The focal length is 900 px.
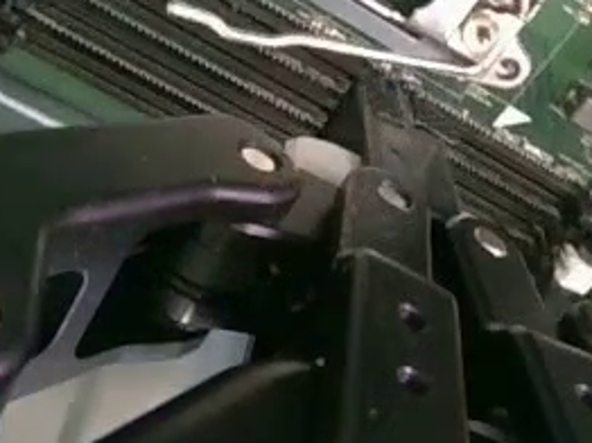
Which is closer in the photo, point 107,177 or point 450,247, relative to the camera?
point 107,177

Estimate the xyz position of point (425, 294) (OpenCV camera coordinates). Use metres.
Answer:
(0.014, 0.008, 0.097)

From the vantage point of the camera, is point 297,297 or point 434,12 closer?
point 297,297

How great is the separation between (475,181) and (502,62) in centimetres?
3.1

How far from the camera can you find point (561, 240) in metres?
0.21

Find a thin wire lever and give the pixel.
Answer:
(308, 44)

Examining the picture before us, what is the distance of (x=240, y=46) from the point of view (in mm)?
198

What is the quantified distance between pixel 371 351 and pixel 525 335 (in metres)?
0.02

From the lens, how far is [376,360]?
83mm

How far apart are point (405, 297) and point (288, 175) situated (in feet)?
0.08

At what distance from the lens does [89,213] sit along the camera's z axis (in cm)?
8.8

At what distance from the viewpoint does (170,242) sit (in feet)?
0.35

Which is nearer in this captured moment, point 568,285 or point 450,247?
point 450,247

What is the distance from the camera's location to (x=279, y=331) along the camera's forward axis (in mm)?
111

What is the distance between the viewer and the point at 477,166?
21.4 cm

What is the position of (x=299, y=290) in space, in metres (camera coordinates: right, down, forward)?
(0.000, 0.008, 0.112)

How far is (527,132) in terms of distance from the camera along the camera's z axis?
0.687ft
